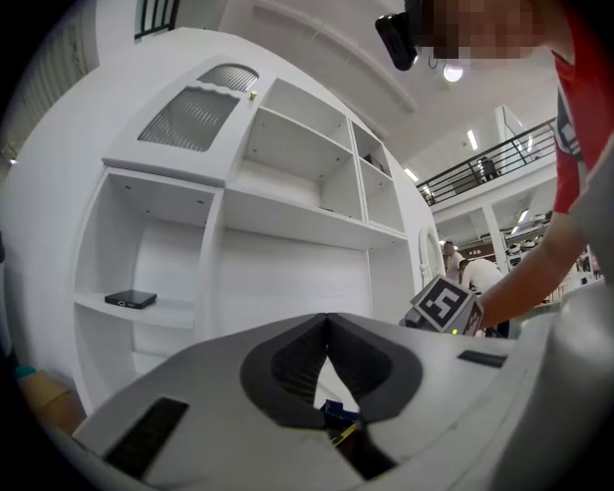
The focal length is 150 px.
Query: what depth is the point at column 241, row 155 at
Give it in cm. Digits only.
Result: 42.2
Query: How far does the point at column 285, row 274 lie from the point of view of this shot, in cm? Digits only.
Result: 53.5
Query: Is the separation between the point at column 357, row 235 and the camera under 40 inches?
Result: yes
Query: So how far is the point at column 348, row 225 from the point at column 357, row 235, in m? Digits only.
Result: 0.105
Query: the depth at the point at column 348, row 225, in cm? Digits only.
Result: 43.2
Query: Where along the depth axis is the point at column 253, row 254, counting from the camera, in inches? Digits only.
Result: 19.5
